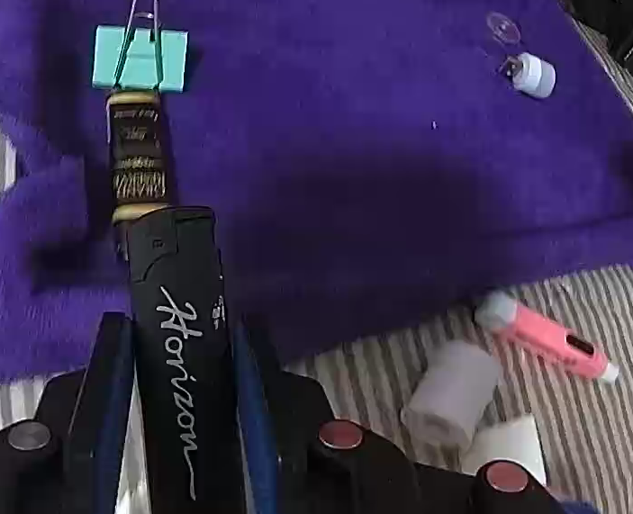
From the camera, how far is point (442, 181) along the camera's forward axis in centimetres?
26.2

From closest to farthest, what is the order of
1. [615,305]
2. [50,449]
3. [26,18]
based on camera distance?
[50,449] → [26,18] → [615,305]

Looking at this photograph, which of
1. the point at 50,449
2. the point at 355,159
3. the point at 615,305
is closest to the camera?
the point at 50,449

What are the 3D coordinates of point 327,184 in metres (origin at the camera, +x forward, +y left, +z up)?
(0.240, -0.005, 0.031)

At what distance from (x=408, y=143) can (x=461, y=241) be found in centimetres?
5.5

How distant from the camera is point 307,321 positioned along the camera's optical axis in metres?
0.186

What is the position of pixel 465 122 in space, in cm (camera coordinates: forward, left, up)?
(28.6, -8.3, 6.9)

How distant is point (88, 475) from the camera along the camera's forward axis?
0.238 ft

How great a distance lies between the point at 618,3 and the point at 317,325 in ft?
1.319

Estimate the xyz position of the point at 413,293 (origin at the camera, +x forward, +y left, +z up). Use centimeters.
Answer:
(20.0, -3.6, -1.4)

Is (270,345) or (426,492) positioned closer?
(426,492)

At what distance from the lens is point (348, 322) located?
197 mm

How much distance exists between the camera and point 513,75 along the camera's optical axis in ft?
1.015

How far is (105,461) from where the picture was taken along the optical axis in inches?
3.15

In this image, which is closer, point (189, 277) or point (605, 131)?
point (189, 277)

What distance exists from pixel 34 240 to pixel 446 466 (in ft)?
0.569

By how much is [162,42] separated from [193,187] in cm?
6.9

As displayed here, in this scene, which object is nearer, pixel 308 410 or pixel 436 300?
pixel 308 410

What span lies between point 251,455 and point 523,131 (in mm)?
266

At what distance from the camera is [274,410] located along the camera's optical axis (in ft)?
0.300

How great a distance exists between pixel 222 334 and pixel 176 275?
17 mm

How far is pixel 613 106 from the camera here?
30.1 centimetres

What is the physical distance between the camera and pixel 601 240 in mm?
235
